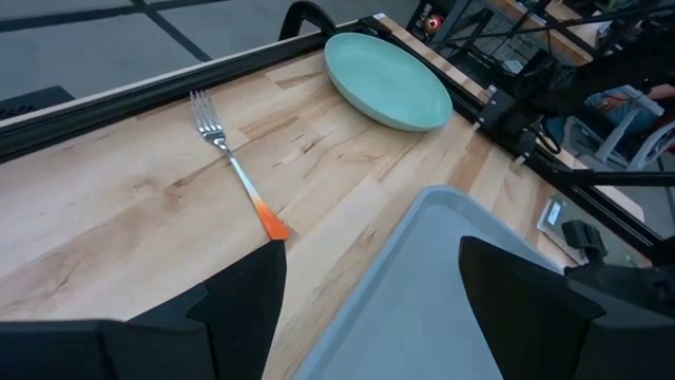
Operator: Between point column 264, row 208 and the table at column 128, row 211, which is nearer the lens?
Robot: Should be the table at column 128, row 211.
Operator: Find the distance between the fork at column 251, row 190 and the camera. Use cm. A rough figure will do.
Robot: I'd estimate 38 centimetres.
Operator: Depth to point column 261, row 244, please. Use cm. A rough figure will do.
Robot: The depth is 34 centimetres.
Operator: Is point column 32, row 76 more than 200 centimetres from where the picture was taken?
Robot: No
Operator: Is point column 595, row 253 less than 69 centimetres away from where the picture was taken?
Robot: Yes
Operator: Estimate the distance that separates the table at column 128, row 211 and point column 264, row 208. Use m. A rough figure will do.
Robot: The distance is about 0.13 metres.
